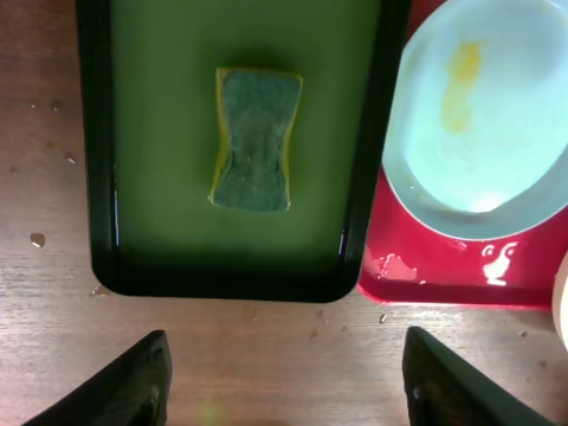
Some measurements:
Need depth of the dark green tray located at (x=94, y=178) from the camera. Roughly is fine.
0.25 m
Let me know the depth of the point at (x=486, y=162). Roughly is fine.
0.30 m
The point at (x=554, y=388) — depth? Roughly is fine.
0.40 m
Estimate the depth separation of the point at (x=98, y=347) relative to the point at (x=299, y=163). Roughly is fine.
0.04 m
i need the depth for the point at (x=236, y=137)
Roughly is fine.
0.25 m
The point at (x=392, y=284) is how far from the camera? Roughly is fine.
0.33 m
